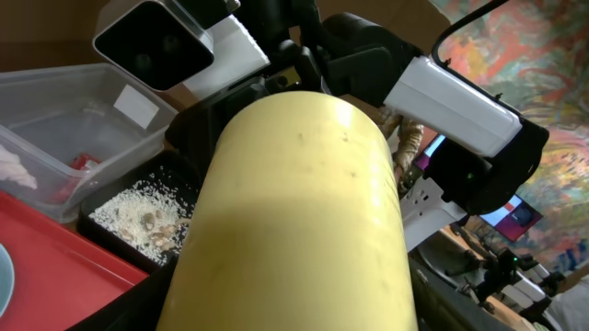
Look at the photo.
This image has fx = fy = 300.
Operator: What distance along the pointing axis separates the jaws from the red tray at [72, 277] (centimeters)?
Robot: I'd say 19.3 cm.
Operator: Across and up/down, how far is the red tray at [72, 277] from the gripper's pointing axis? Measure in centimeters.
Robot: Go 27.3 cm to the left and 20.9 cm down.
